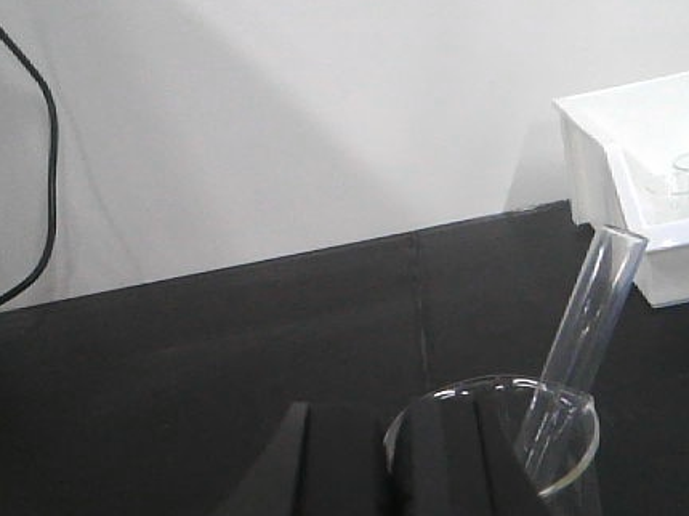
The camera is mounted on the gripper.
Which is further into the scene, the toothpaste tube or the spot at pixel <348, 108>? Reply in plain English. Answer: The camera can't see the toothpaste tube from here.
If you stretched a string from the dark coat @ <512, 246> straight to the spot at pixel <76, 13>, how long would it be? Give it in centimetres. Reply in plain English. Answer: No dark coat in view, so I can't say.
